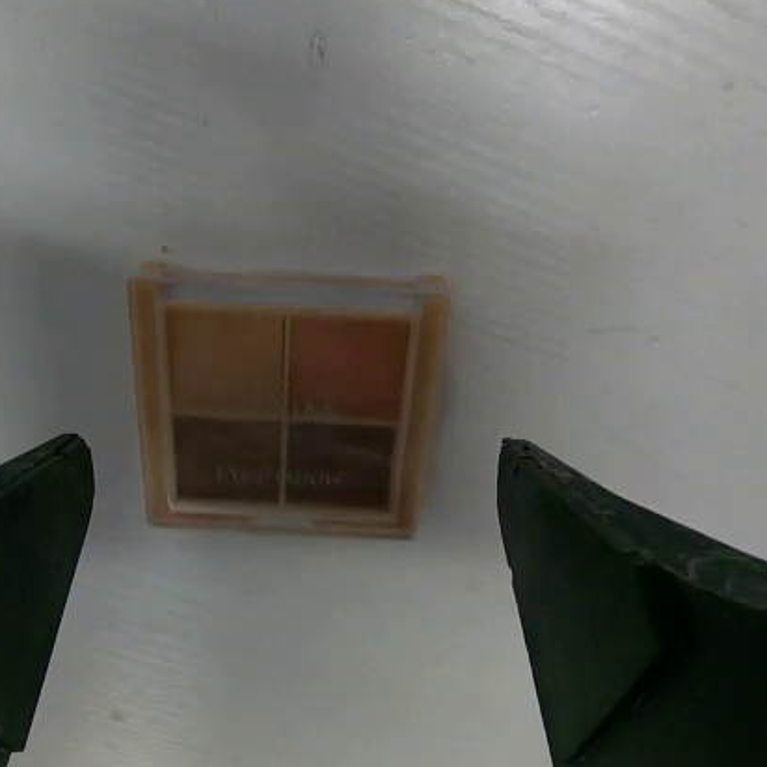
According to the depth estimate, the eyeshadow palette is seven inches from the camera.
